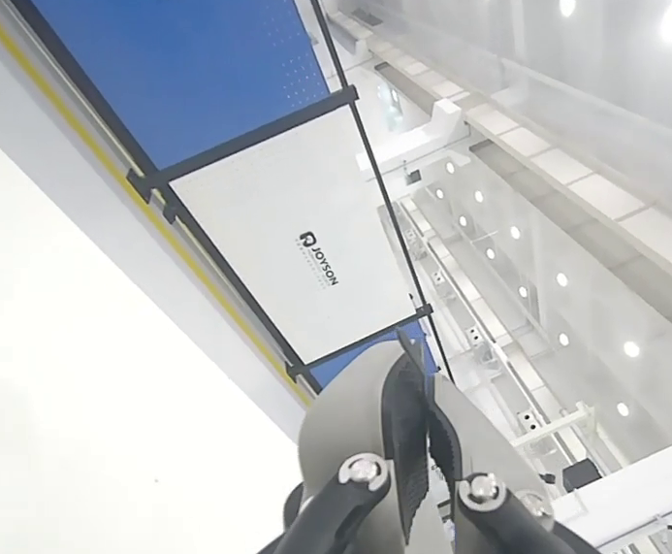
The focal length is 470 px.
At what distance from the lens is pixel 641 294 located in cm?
381.1

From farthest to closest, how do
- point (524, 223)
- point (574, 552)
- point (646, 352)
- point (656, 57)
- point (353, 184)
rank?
point (524, 223) > point (646, 352) > point (656, 57) > point (353, 184) > point (574, 552)

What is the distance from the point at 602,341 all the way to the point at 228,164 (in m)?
4.322

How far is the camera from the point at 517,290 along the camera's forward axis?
625.9 centimetres

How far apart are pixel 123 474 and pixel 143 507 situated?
3.0cm

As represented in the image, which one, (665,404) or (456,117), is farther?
(456,117)

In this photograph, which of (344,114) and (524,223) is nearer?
(344,114)

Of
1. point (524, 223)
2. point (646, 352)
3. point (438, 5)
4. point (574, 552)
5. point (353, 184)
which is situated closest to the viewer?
point (574, 552)

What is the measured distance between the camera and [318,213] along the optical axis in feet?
8.342

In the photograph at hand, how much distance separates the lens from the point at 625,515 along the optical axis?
2.244 metres

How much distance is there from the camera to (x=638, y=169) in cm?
392.8

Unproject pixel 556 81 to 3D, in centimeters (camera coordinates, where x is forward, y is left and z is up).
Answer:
(471.1, -227.2, 202.1)

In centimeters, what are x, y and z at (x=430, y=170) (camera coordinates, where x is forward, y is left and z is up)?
(733.3, -150.8, 166.4)

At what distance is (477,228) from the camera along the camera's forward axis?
6.787m

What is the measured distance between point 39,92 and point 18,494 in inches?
82.31

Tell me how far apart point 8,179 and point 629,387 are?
5328 millimetres

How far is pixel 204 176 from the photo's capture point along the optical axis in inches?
94.27

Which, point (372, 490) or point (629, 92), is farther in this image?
point (629, 92)

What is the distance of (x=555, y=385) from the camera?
17.437 ft

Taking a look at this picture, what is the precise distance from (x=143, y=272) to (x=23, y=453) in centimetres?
191.1

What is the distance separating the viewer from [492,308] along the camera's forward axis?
6.290 m

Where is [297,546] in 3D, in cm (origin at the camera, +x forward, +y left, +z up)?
(7.4, 0.8, -4.8)

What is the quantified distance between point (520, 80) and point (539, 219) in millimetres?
1570
